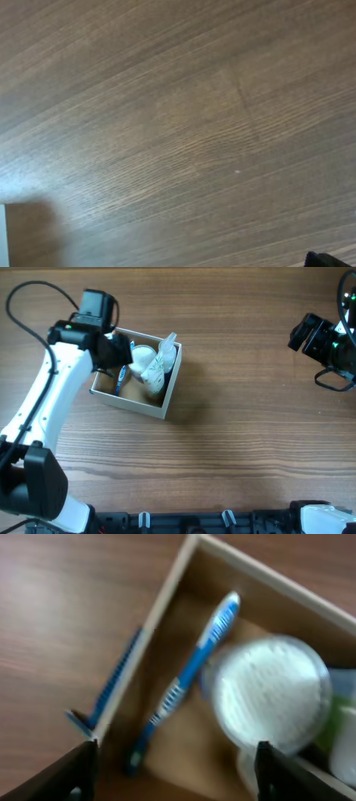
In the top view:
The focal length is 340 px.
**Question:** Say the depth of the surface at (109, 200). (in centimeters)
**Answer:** About 39.5 cm.

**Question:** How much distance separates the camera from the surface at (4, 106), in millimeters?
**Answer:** About 438 mm.

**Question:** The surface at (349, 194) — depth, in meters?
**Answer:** About 0.348 m.

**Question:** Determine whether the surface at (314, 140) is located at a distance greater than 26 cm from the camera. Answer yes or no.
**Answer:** Yes.

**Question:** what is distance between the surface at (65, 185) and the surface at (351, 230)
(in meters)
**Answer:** About 0.315 m.

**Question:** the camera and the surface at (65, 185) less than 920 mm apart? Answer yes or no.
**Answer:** Yes.

